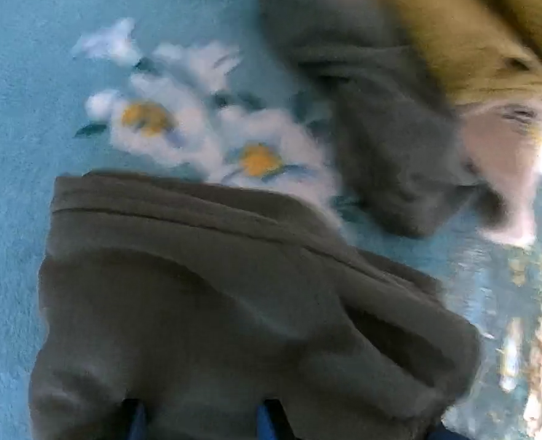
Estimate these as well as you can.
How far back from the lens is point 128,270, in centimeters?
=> 11.2
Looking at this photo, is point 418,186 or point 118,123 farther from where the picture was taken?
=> point 418,186
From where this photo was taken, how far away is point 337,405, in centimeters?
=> 12.7
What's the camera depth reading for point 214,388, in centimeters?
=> 11.4
